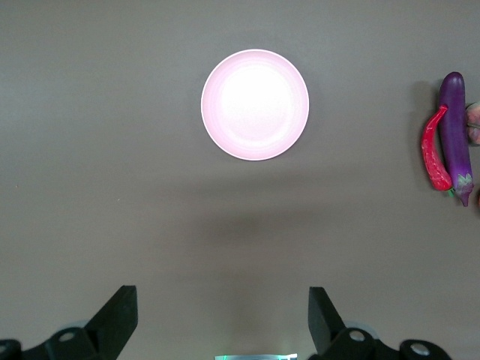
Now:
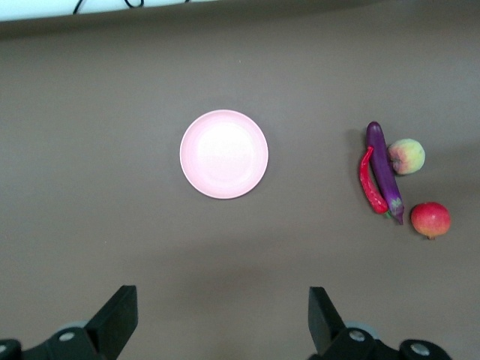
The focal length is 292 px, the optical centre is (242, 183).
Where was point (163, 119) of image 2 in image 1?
[182, 59]
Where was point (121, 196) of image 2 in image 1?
[134, 149]
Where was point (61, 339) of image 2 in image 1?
on the gripper
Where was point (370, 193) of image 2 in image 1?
[431, 166]
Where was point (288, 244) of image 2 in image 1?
[322, 217]
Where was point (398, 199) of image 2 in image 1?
[468, 175]
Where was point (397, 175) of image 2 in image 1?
[472, 144]
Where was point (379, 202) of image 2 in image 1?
[442, 178]
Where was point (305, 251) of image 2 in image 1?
[341, 227]
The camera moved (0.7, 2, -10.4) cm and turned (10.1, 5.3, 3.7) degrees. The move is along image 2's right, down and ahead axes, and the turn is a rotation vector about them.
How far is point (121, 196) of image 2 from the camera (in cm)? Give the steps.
In image 1: (134, 149)
Lens distortion: small
With the camera's turn undone = (134, 149) rotated by (-10.1, -5.3, -3.7) degrees = (102, 209)
Parallax in x = 102 - 121 = -19 px
Pixels from centre = 102 - 242 = -140 px
Depth = (focal length × move right - pixels from centre × move ahead) / parallax = (292 × 0.7 - (-140) × (-10.4)) / (-19) = (204.4 - 1456) / (-19) = -1251.6 / (-19) = 65.9 cm
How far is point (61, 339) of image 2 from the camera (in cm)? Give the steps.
In image 1: it moves with the camera, so can't triangulate
Estimated depth ≈ 10.1 cm
